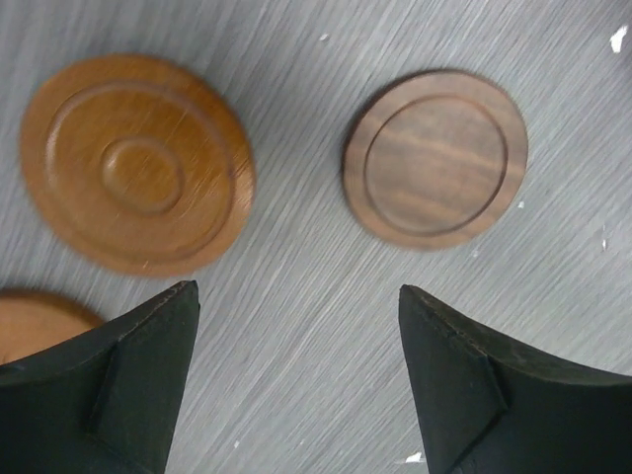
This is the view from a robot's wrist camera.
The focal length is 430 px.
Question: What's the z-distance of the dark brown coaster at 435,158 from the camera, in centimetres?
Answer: 20.7 centimetres

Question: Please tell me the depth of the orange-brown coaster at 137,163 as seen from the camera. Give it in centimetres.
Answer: 20.2 centimetres

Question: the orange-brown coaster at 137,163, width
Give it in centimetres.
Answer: 10.8 centimetres

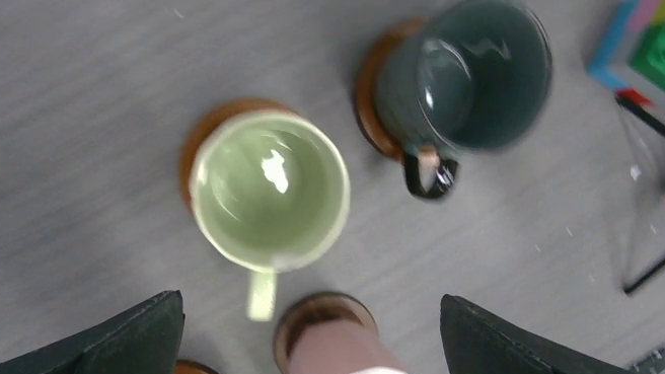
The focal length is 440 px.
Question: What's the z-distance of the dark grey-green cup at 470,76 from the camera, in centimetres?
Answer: 33.5 centimetres

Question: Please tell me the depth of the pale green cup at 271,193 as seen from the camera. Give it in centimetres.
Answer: 32.9 centimetres

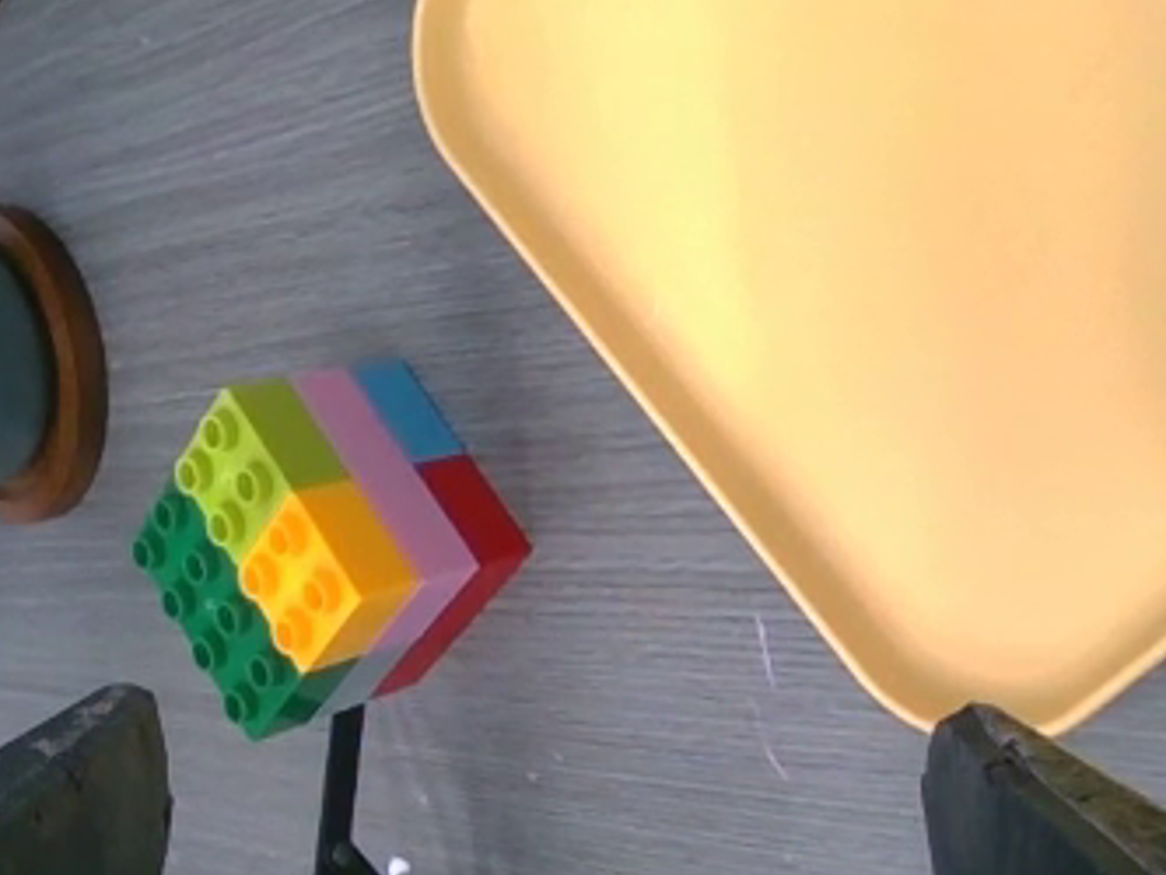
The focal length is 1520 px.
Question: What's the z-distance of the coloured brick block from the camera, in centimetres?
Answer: 34.6 centimetres

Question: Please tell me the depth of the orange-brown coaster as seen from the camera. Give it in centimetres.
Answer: 48.6 centimetres

